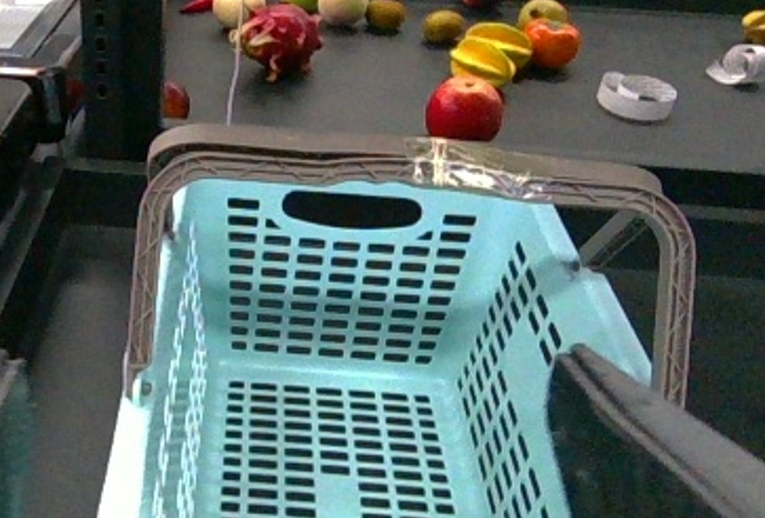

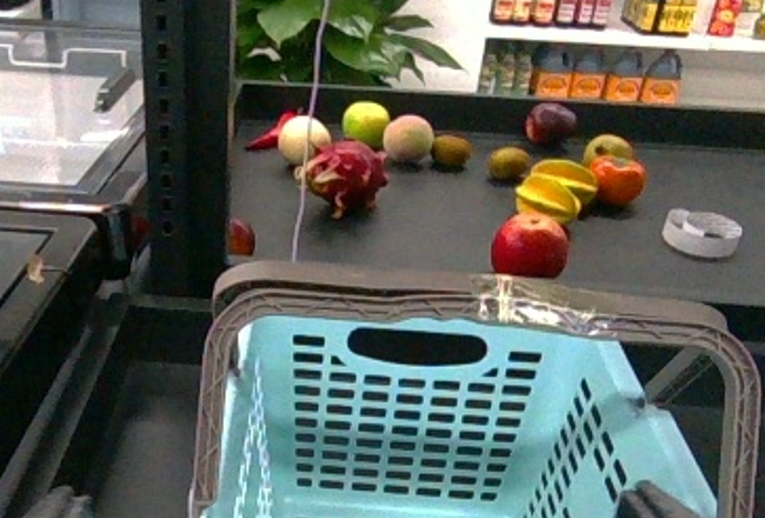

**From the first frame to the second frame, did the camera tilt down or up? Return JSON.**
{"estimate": "up"}

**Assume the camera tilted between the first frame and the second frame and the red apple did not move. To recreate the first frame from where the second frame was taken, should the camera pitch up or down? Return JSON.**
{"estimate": "down"}

